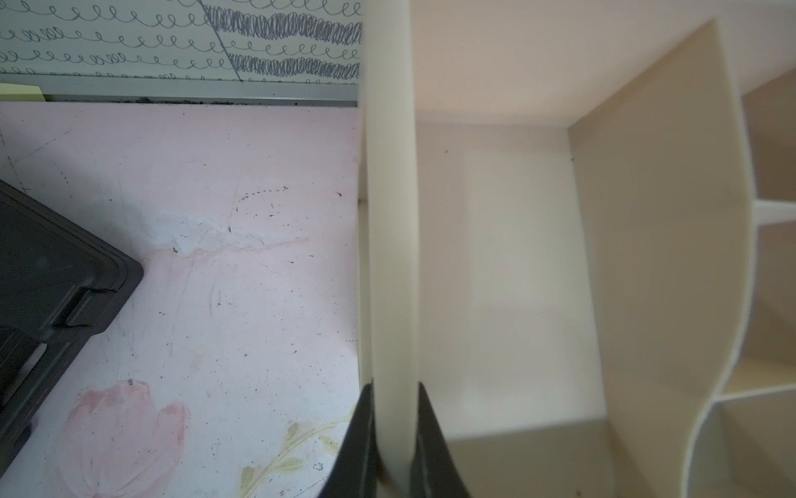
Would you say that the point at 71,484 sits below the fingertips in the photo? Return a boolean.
True
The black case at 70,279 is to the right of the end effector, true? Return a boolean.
False
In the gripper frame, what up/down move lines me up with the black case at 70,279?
Down 0.038 metres
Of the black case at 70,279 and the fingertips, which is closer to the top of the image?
The black case at 70,279
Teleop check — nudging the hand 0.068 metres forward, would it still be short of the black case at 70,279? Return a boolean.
True
